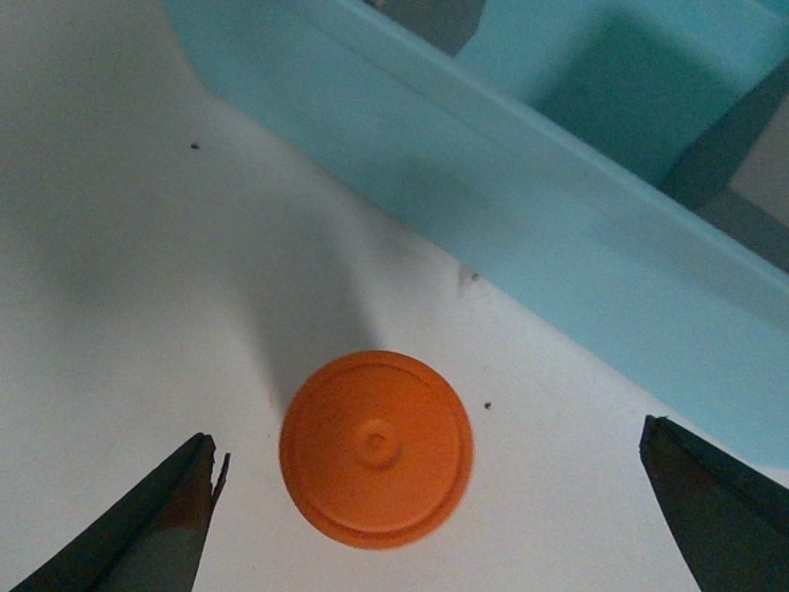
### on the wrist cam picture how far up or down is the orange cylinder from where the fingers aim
0.7 in down.

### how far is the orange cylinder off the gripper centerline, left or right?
0.2 in to the left.

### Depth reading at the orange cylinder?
Approx. 4.9 in.

